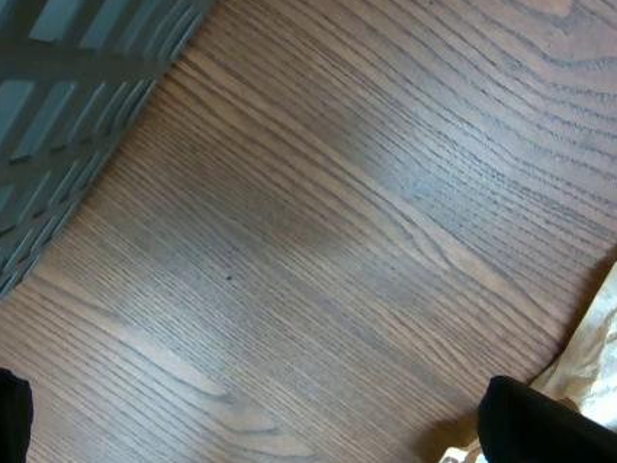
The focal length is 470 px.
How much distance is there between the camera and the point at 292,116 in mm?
258

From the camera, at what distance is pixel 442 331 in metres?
0.286

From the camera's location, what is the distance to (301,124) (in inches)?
10.18

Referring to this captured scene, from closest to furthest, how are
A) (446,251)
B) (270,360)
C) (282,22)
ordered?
(282,22) → (446,251) → (270,360)

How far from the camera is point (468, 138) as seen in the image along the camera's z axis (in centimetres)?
25.9

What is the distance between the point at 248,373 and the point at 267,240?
0.089 m

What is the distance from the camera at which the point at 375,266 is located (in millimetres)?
277

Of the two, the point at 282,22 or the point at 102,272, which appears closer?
the point at 282,22

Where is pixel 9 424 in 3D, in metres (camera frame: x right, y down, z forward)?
(-0.059, 0.038, 0.086)

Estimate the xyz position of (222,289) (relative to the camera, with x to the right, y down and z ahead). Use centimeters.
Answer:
(-5.3, 3.5, 28.4)

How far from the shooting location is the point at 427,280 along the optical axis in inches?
10.95

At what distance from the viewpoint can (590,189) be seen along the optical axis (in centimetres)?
26.4

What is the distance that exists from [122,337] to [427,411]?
19.7 cm

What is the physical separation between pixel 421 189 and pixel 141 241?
0.165m

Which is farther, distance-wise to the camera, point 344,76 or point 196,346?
point 196,346

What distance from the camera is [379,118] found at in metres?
0.257

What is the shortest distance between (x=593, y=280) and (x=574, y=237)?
0.027 m

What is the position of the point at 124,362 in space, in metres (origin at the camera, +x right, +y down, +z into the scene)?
(-0.122, 0.086, 0.299)

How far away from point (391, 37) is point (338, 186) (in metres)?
0.081

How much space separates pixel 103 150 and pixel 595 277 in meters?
0.271

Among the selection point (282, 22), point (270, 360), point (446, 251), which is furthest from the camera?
point (270, 360)

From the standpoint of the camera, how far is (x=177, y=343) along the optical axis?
0.294m

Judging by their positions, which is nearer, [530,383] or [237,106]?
[237,106]
